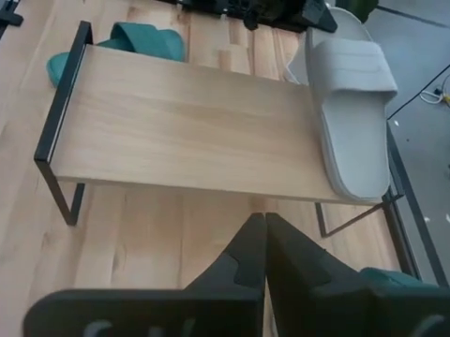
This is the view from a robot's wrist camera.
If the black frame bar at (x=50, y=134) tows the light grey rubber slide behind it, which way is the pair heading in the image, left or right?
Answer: left
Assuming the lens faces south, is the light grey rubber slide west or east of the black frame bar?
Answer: west
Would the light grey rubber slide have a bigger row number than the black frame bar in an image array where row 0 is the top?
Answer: no
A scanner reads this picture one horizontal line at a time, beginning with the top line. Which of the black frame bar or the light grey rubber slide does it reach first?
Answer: the light grey rubber slide
